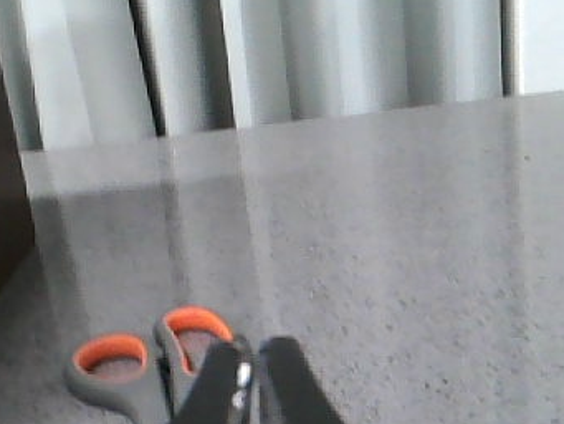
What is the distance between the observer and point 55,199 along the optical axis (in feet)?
2.044

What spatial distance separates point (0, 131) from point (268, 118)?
1.119ft

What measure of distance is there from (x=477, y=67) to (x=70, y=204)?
403mm

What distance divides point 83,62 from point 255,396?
0.691 m

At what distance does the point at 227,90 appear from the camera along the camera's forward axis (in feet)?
2.557

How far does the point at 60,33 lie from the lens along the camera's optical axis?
29.08 inches

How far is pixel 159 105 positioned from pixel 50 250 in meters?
0.295

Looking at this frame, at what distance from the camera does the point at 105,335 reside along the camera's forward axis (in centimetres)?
40.0

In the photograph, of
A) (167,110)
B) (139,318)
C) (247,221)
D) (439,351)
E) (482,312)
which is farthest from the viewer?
(167,110)

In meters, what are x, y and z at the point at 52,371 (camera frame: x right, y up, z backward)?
(-0.105, -0.073, -0.371)

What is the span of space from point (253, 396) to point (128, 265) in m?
0.388

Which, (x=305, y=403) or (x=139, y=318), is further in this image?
(x=139, y=318)

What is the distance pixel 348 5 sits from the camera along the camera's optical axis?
0.747 metres

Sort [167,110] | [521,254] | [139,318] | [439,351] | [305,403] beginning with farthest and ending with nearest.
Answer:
[167,110] → [521,254] → [139,318] → [439,351] → [305,403]

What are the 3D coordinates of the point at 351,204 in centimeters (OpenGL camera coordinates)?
(4.7, 0.5, -54.5)

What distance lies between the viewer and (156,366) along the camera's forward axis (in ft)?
1.127

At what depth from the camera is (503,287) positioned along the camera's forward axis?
0.405m

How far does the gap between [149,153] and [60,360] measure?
14.50 inches

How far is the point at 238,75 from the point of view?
75.7cm

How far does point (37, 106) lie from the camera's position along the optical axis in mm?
769

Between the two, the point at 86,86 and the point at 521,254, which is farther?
the point at 86,86

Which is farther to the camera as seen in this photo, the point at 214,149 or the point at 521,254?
the point at 214,149

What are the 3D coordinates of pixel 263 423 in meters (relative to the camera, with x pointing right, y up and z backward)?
(-0.002, -0.023, -0.091)
